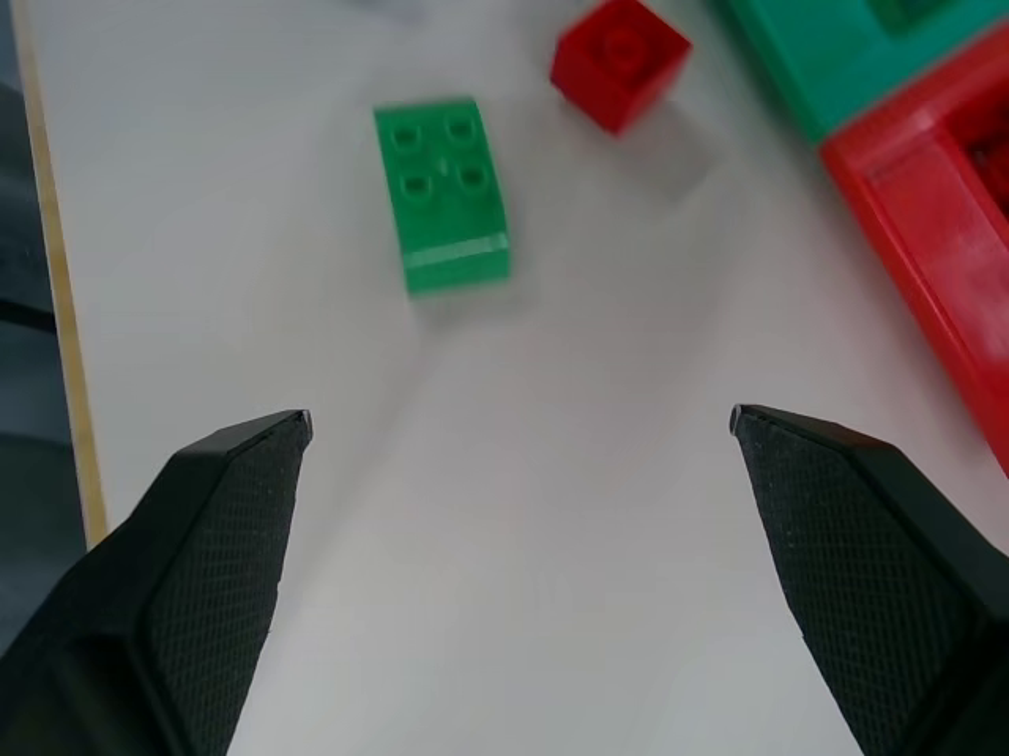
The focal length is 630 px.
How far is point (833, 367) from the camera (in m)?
0.192
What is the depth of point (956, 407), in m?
0.190
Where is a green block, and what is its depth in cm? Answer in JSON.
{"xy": [442, 192], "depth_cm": 17.8}
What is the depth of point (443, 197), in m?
0.178
